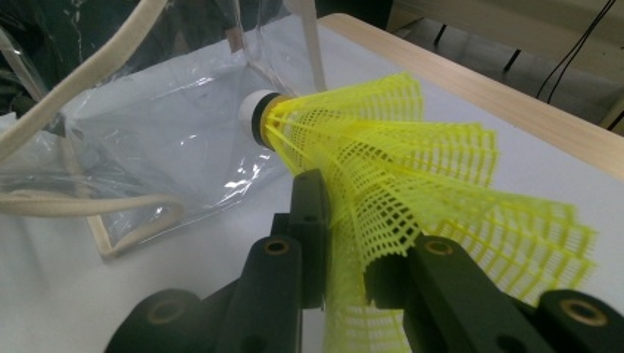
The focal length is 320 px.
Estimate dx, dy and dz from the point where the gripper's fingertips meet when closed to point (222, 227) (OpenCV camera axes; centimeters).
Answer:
(-8.4, 3.5, 15.9)

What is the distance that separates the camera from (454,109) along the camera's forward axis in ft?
1.20

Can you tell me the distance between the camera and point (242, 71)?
43.1 cm

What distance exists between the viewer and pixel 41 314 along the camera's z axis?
227mm

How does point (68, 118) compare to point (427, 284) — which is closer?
point (427, 284)

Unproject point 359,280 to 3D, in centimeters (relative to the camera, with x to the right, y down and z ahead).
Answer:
(1.2, 2.5, 7.7)

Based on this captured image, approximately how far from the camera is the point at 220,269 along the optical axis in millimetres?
245

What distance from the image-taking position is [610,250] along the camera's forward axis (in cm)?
24.5

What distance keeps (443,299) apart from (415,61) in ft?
1.59

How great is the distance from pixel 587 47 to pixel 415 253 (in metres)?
1.60

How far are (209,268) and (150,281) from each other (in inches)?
1.74

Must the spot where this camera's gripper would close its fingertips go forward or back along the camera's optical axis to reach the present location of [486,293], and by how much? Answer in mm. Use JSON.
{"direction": "back", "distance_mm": 56}

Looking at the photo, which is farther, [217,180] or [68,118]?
[68,118]

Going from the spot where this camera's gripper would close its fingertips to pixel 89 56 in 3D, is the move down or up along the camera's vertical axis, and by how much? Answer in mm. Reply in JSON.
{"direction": "up", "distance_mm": 130}

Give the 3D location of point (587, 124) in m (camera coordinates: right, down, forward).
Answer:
(0.328, -0.062, 0.375)

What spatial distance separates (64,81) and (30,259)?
0.20 m

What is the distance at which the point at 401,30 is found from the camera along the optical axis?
6.581 feet

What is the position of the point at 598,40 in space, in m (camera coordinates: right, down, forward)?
(1.050, -0.499, 1.161)

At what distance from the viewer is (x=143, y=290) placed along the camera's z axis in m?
0.24

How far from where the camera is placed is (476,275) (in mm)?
62

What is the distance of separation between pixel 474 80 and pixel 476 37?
1.81 m

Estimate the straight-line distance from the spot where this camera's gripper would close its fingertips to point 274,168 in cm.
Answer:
20.7

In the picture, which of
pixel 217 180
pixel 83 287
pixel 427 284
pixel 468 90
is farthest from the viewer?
pixel 468 90

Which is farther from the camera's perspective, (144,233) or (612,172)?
(612,172)

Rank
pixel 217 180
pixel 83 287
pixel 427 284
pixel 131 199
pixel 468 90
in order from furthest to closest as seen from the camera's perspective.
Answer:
1. pixel 468 90
2. pixel 217 180
3. pixel 83 287
4. pixel 131 199
5. pixel 427 284

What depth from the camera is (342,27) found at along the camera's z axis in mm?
563
